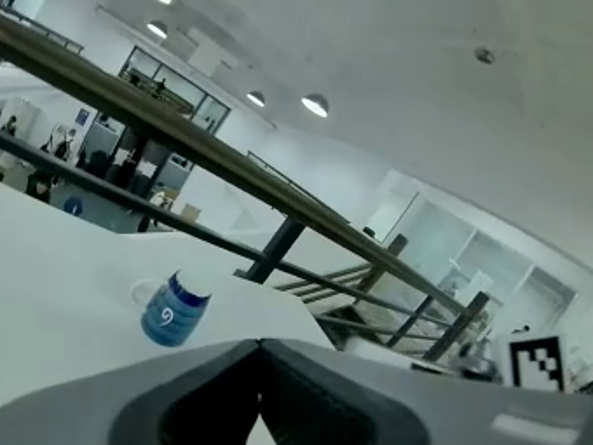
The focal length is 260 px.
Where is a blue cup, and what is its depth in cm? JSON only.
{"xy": [173, 314], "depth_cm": 33.1}
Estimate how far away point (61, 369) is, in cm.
21.8
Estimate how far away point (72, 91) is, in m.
0.444
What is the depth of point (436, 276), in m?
4.552
